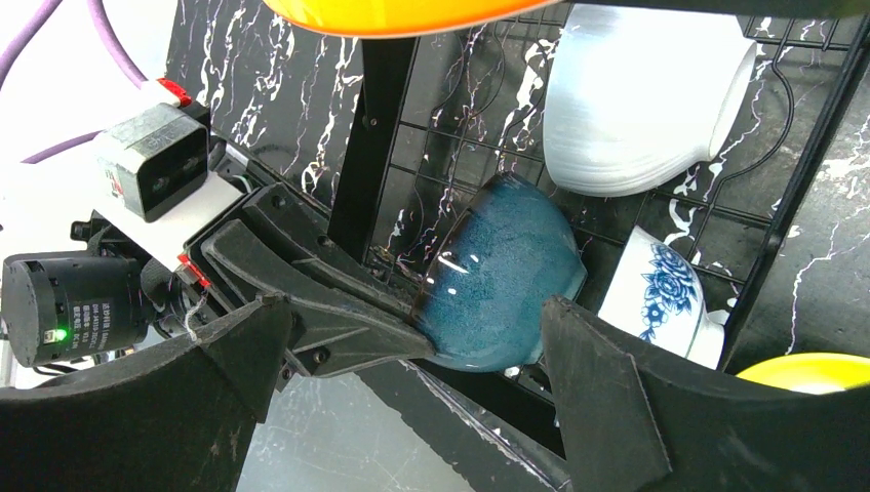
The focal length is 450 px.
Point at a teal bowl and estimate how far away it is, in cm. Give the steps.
Position in the image: (506, 263)
Endpoints: (450, 368), (549, 201)
Size in the image = sqrt((549 - 450)**2 + (368 - 201)**2) = 194 px
Real size ~ 10.1 cm
Depth = focal length * real size / size in the image = 450 * 10.1 / 194 = 23.4 cm
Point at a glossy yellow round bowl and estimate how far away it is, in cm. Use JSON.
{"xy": [820, 373], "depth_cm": 21.1}
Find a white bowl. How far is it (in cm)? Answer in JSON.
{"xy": [650, 74], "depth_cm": 18.2}
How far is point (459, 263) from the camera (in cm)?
21.6
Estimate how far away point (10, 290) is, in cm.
22.6
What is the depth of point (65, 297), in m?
0.225
